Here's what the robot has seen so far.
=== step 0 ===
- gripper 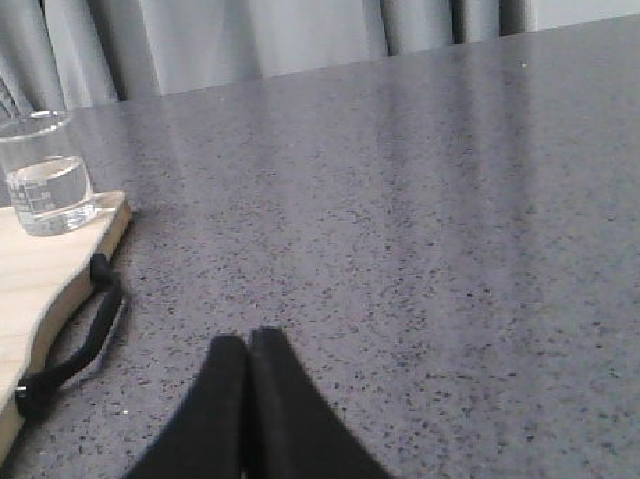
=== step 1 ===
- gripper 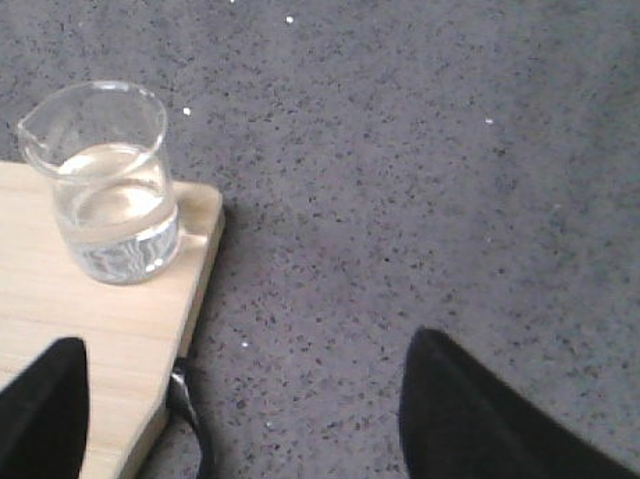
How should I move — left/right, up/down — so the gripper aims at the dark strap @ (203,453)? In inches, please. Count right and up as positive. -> (-0.6, -3.2)
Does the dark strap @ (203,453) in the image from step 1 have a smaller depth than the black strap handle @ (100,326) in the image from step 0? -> yes
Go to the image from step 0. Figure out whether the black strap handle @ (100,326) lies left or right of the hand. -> left
